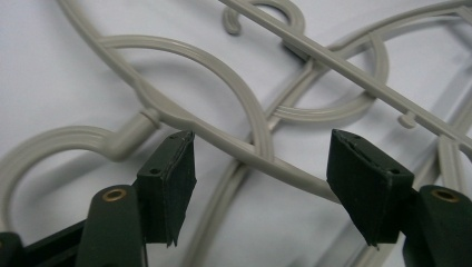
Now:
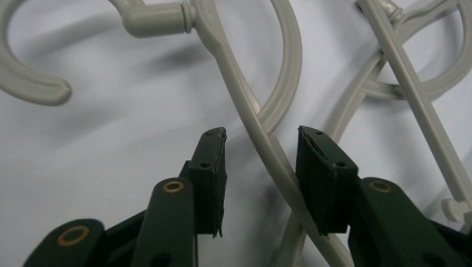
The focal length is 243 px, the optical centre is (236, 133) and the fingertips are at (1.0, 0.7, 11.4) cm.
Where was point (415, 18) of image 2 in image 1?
[334, 51]
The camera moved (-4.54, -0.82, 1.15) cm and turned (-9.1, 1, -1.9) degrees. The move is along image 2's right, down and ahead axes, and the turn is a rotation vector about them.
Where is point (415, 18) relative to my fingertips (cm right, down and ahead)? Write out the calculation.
Same point in image 1: (334, 51)
Lens distortion: small
Corrected for the turn = (334, 51) rotated by (9.1, -1, 1.9) degrees = (339, 10)
Shift in x = 339 - 415 = -76 px
Pixels from centre = 339 - 236 = 103 px
Depth = (focal length × move right - pixels from centre × move ahead) / shift = (243 × (-4.54) - 103 × 1.15) / (-76) = (-1103.22 - 118.45) / (-76) = -1221.67 / (-76) = 16.1 cm
Right of the camera ≈ 12.1 cm
Down from the camera ≈ -7.8 cm
From the fingertips = (right, down, depth) - fingertips = (12.1, -7.8, 16.1) - (1.0, 0.7, 11.4) = (11.1, -8.5, 4.7) cm
Between the fingers? no
